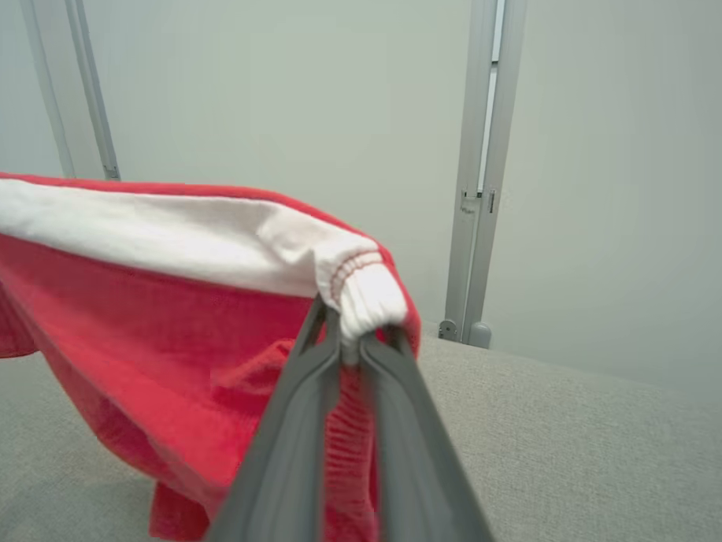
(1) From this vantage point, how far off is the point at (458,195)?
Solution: approx. 65.9cm
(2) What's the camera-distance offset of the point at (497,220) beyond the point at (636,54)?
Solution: approx. 13.4cm
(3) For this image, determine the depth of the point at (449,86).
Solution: approx. 61.4cm
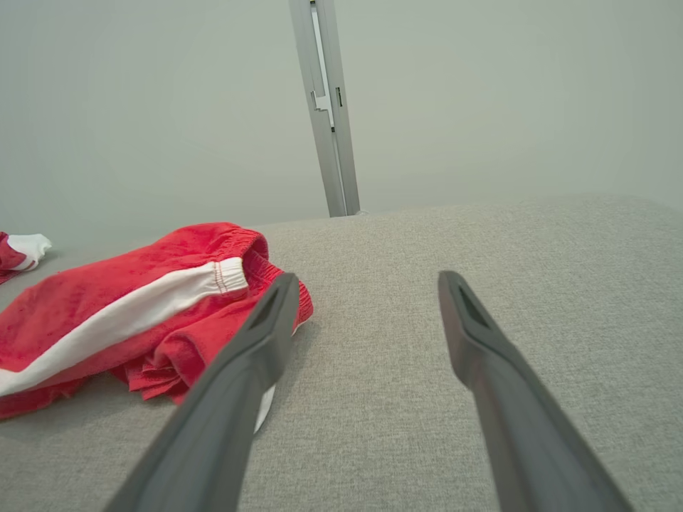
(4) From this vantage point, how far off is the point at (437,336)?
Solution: approx. 24.9cm
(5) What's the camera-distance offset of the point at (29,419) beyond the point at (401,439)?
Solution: approx. 4.6cm
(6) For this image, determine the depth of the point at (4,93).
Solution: approx. 66.7cm
